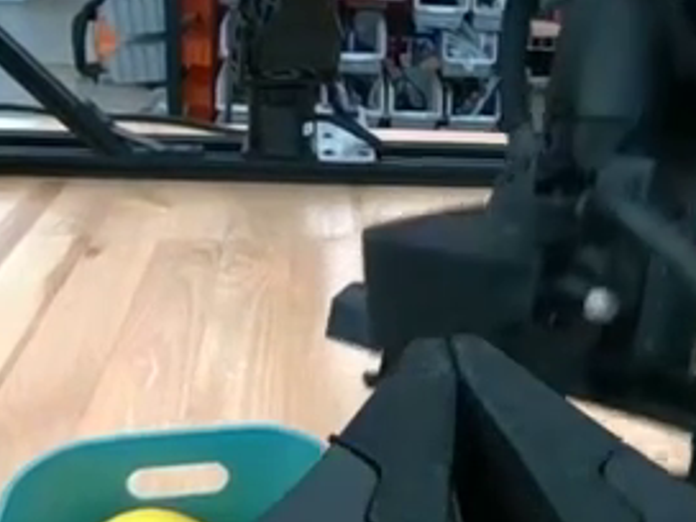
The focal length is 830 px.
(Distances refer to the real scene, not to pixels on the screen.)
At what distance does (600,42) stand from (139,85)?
2750mm

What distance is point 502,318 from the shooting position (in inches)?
7.41

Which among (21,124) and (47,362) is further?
(21,124)

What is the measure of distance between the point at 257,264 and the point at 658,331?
36.1 cm

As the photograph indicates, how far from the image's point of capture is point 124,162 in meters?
0.683

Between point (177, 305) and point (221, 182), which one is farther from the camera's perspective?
point (221, 182)

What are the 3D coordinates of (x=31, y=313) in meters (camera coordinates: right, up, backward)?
(-0.179, -0.030, -0.480)

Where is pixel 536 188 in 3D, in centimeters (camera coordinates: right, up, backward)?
(5.3, 2.0, -23.3)

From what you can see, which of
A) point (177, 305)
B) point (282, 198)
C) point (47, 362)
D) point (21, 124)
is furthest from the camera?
point (21, 124)

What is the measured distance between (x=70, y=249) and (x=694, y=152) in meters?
0.435

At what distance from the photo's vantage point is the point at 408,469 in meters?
0.070

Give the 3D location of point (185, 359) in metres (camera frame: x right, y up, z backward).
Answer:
(-0.085, -0.051, -0.443)

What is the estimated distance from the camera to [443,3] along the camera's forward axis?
85.25 inches

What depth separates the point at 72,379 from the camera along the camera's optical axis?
0.423m

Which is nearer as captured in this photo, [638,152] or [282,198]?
[638,152]

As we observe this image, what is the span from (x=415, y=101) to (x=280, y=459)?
206.3 cm

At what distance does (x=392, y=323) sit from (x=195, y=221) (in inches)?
16.69

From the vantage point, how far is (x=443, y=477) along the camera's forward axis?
0.069 m

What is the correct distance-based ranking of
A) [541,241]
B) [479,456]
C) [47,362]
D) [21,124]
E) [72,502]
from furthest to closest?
[21,124], [47,362], [72,502], [541,241], [479,456]

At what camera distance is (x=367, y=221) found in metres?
0.626

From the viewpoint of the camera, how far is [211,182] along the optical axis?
2.253ft

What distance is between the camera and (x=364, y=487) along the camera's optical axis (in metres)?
0.067

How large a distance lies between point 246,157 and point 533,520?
0.637 m
